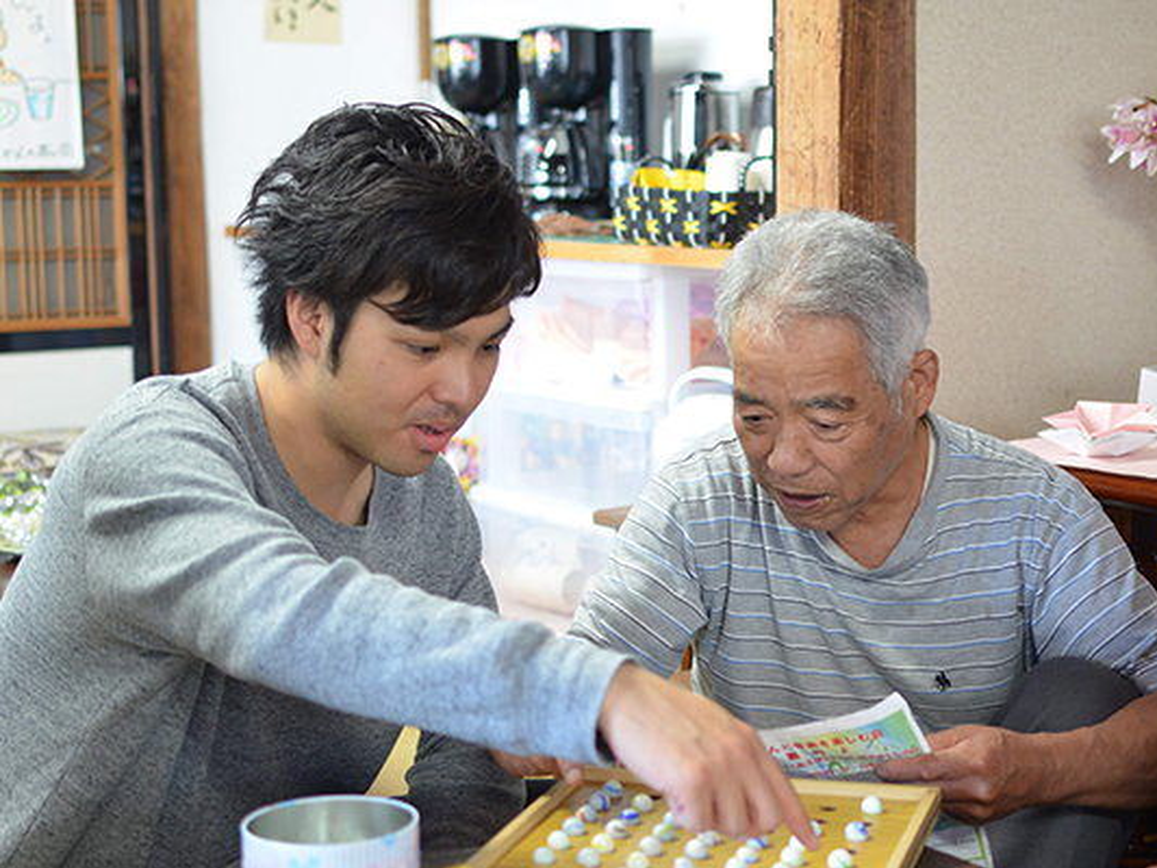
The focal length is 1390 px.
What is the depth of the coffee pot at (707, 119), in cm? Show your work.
Edge pixels: (694, 71), (694, 166)
Physical span ≈ 22.2 cm
Span in pixels = 166 - 71 = 95 px
Distance = focal length * physical span / span in pixels = 1390 * 22.2 / 95 = 324.8 cm
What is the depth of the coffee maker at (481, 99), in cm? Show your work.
Edge pixels: (513, 39), (513, 169)
Physical span ≈ 35.9 cm
Span in pixels = 169 - 39 = 130 px
Distance = focal length * physical span / span in pixels = 1390 * 35.9 / 130 = 383.9 cm
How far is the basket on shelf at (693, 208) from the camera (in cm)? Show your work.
Edge pixels: (617, 205), (774, 202)
Physical span ≈ 31.2 cm
Span in pixels = sqrt((774 - 617)^2 + (205 - 202)^2) = 157 px
Distance = focal length * physical span / span in pixels = 1390 * 31.2 / 157 = 276.2 cm
